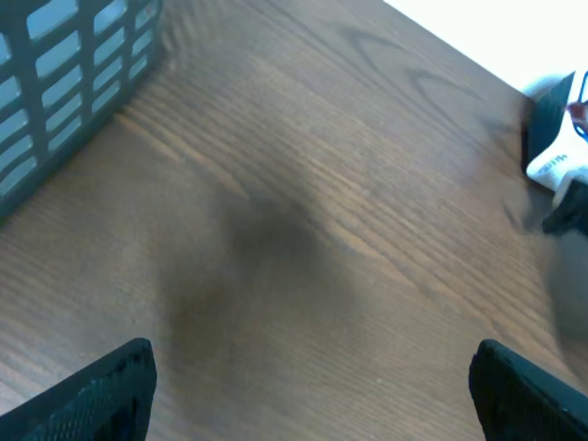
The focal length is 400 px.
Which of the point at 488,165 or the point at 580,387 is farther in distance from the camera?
the point at 488,165

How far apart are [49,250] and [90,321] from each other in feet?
0.174

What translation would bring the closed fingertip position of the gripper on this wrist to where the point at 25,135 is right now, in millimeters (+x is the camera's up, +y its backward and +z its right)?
(75, -101, -133)

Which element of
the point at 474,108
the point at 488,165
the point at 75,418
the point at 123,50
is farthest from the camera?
the point at 474,108

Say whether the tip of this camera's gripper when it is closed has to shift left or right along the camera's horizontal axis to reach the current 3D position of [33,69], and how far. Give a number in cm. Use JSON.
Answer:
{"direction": "left", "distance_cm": 11.2}

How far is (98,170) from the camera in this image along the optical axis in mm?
288

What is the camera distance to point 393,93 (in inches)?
16.83

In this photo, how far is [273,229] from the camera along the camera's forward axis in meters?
0.315

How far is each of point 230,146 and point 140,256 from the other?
0.382 feet

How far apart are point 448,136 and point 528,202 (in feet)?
0.381

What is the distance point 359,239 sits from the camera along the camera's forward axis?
33.7 cm

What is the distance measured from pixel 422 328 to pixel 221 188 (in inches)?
7.81

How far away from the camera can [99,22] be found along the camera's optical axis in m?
0.193

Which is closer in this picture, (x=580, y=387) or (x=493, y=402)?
(x=493, y=402)

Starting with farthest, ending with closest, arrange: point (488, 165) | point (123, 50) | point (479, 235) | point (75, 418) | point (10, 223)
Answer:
point (488, 165) > point (479, 235) > point (10, 223) > point (123, 50) > point (75, 418)

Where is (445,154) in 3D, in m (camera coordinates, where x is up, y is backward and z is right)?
(0.070, -0.416, 0.161)

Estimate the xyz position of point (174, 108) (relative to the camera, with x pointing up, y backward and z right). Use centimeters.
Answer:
(9.2, -33.0, -9.8)

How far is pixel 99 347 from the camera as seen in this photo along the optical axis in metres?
0.245

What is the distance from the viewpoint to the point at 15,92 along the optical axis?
16.8 centimetres

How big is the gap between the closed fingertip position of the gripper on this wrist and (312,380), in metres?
0.198

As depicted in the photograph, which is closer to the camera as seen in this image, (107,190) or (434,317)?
(107,190)

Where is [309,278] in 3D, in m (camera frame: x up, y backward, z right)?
(-0.045, -0.308, 0.012)

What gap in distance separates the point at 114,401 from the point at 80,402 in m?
0.011

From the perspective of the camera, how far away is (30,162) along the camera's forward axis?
0.720 ft

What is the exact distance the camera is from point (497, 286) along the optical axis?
0.367 m

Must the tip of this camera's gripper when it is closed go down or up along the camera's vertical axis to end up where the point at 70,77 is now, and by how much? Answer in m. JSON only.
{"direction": "up", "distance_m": 0.104}

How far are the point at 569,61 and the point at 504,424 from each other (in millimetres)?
537
